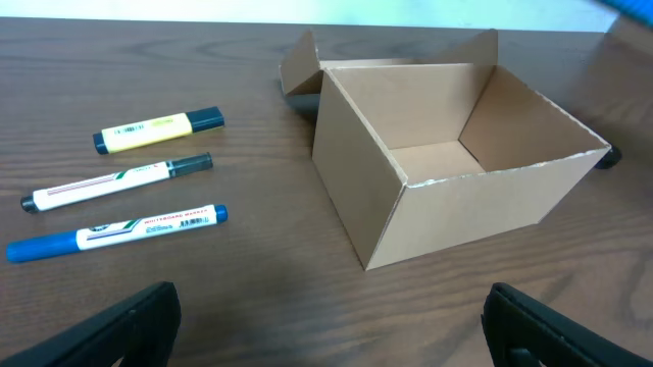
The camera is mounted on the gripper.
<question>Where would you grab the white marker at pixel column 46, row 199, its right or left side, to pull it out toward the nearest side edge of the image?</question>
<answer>Left</answer>
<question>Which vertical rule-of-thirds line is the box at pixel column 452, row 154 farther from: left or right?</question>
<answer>Left</answer>
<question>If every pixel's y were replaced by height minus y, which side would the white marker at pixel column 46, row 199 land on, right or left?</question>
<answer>Left</answer>
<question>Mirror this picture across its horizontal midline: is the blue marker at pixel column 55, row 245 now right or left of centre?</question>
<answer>Left</answer>
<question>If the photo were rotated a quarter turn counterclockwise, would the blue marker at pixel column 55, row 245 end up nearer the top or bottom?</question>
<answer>Bottom</answer>
